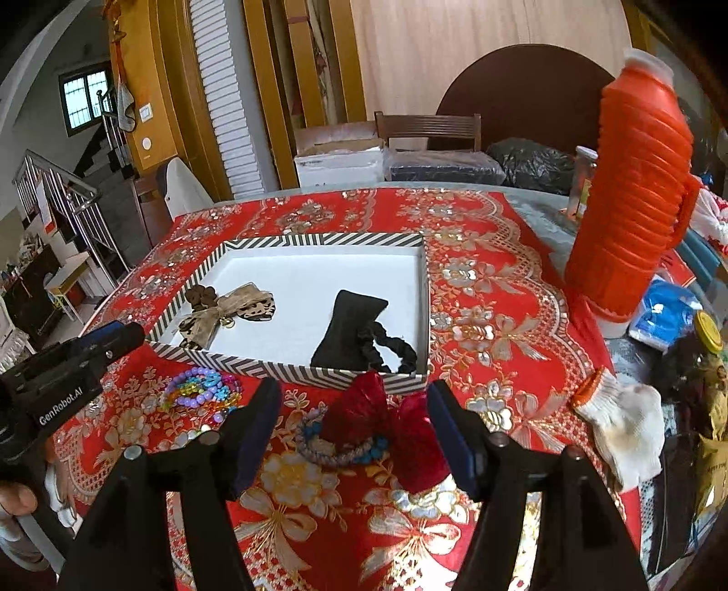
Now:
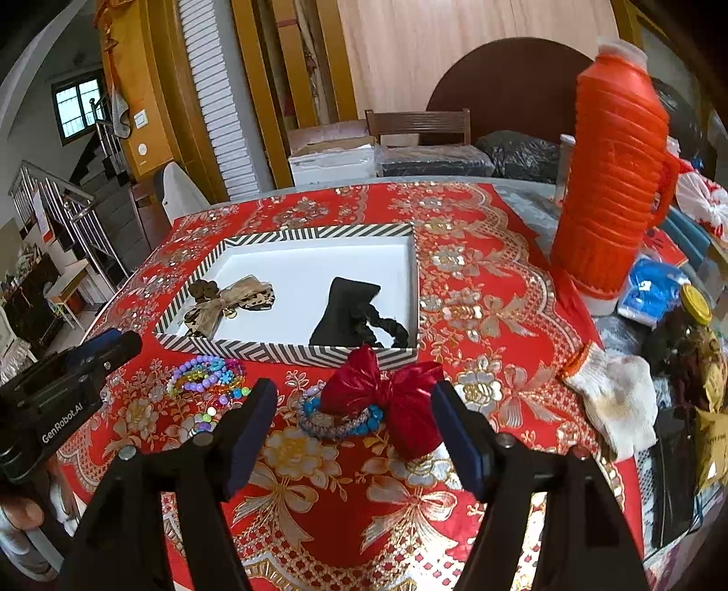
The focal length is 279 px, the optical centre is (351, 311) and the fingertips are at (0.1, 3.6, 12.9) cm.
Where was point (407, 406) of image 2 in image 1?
[413, 434]
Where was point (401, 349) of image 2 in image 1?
[410, 375]
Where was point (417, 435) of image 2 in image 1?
[423, 465]
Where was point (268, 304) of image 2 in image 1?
[267, 315]
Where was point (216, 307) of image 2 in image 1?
[213, 316]
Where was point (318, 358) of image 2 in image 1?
[320, 380]
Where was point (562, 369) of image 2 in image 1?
[573, 396]
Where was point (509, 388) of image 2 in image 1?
[519, 416]
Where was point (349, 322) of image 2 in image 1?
[354, 342]
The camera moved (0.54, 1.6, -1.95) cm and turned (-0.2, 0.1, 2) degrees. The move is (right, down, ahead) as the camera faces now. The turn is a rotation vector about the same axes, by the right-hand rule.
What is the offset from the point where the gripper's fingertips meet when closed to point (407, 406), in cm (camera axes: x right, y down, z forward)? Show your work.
Same point in image 1: (413, 434)
Lens distortion: too large to triangulate
Estimated depth ≈ 20.6 cm
Right of the camera ≈ 4.3 cm
Down from the camera ≈ 7.5 cm
Offset = (right, down, depth) - fingertips = (4.3, 7.5, 20.6) - (0.1, 3.6, 12.9) = (4.2, 3.9, 7.7) cm
Would the fingertips close on that exact spot? no
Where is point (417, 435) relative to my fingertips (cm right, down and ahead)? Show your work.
Same point in image 1: (423, 465)
Lens distortion: too large to triangulate
Estimated depth ≈ 19.2 cm
Right of the camera ≈ 5.0 cm
Down from the camera ≈ 9.4 cm
Offset = (right, down, depth) - fingertips = (5.0, 9.4, 19.2) - (0.1, 3.6, 12.9) = (4.9, 5.8, 6.3) cm
Would the fingertips close on that exact spot? no
